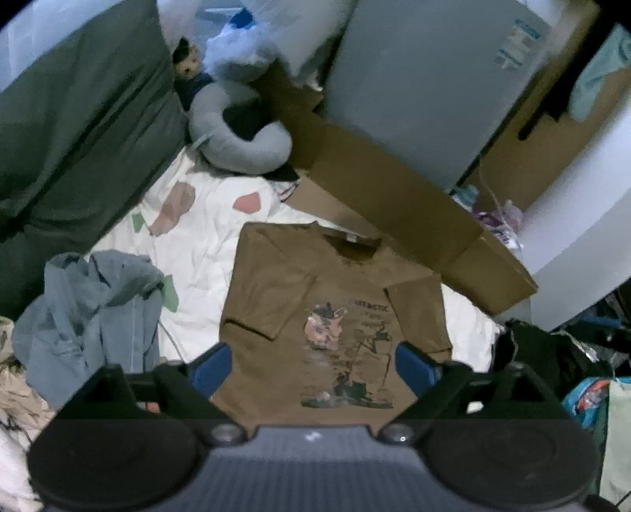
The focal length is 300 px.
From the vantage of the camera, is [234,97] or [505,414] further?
[234,97]

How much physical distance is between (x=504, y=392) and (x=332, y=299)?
0.542m

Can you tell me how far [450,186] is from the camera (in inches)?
26.54

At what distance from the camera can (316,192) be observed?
81.4 cm

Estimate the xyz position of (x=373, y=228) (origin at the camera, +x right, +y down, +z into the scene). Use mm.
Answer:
(169, -140, 809)

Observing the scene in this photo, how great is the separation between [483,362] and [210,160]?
2.765 feet

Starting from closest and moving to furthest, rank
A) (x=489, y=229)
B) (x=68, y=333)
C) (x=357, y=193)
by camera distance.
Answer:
(x=68, y=333)
(x=489, y=229)
(x=357, y=193)

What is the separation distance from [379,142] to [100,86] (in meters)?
0.637

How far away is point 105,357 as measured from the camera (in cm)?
33.4

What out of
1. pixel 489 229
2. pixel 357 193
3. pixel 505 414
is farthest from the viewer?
pixel 357 193

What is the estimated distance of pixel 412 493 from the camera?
0.130ft

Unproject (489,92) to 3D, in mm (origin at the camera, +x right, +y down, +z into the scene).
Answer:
(382, -403, 452)

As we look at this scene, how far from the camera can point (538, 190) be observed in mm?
690

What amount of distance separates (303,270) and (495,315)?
579 mm

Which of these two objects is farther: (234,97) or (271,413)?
(234,97)

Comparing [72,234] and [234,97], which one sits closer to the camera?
[72,234]

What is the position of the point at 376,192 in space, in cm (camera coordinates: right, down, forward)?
(16.8, -22.8, 74.6)

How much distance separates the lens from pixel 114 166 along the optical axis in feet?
1.500

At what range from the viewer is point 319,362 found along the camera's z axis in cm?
53.3

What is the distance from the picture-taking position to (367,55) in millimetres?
523

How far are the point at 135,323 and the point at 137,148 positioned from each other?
1.177ft

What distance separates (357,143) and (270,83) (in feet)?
0.909

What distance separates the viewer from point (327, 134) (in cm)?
69.9
